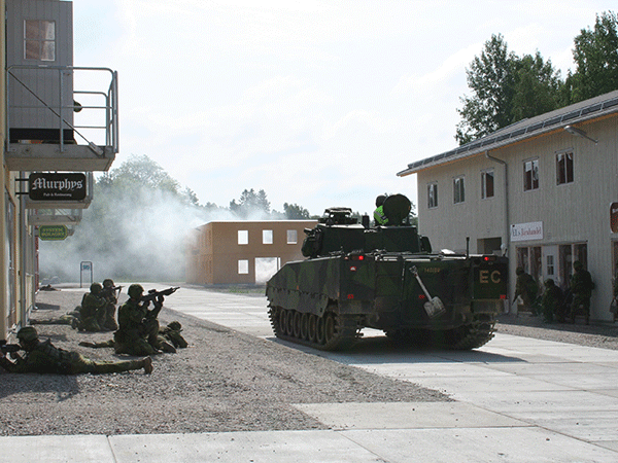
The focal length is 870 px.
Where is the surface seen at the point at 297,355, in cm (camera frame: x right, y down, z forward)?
(-19, 200, 1395)

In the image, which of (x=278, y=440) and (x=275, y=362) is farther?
(x=275, y=362)

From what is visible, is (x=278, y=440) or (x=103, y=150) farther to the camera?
(x=103, y=150)

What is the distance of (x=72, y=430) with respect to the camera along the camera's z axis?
7135mm

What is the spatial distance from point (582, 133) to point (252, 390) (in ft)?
50.7

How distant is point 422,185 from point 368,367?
21.0 meters

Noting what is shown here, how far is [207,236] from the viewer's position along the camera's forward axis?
68608 mm

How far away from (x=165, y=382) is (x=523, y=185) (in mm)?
17889

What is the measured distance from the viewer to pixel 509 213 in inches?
1048

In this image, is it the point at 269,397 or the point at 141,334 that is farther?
the point at 141,334

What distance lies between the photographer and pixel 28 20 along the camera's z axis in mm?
14210

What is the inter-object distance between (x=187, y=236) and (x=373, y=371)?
67875 mm

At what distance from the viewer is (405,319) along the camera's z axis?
14.8 meters

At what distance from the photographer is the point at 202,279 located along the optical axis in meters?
72.4

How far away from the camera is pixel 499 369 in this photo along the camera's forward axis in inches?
479

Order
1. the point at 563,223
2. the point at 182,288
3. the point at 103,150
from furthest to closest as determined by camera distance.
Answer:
the point at 182,288
the point at 563,223
the point at 103,150

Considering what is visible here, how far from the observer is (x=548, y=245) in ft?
80.0

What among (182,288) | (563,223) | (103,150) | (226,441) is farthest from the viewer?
(182,288)

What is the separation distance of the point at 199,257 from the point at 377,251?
196 feet

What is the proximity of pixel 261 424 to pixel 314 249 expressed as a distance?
1006cm

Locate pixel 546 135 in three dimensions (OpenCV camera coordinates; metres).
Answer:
(6.76, -2.74, 24.49)

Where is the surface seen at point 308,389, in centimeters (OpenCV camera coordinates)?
(-1, 181, 993)

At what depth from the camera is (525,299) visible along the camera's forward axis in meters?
24.6
